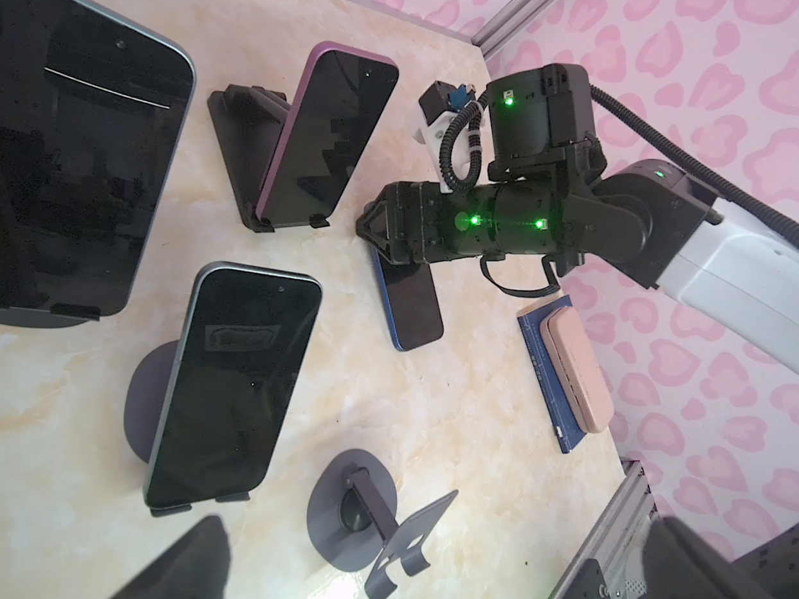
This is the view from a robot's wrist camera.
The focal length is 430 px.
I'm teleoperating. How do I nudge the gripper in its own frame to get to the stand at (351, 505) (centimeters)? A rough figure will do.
left by 7 cm, down by 21 cm and forward by 18 cm
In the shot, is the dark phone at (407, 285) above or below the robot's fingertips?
above
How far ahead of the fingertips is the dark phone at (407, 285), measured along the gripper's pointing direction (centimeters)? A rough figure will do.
35 cm
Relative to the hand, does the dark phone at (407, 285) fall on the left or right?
left
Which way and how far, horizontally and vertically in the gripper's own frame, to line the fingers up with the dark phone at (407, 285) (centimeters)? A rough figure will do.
left by 3 cm and down by 11 cm
